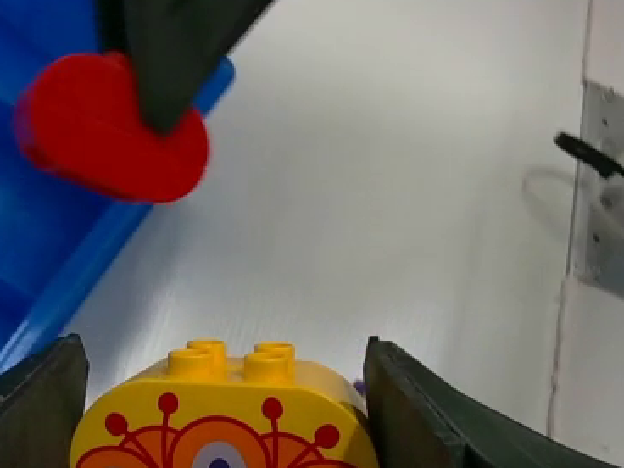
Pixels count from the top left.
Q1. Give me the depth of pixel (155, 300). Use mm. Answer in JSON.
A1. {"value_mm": 396}

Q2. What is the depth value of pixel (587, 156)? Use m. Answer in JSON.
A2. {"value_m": 0.546}

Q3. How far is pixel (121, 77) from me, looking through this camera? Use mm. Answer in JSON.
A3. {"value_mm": 215}

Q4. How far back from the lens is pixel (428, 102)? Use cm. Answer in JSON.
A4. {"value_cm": 54.7}

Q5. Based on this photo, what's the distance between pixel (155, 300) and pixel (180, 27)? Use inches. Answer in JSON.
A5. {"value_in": 8.5}

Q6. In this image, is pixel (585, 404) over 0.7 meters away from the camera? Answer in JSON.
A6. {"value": false}

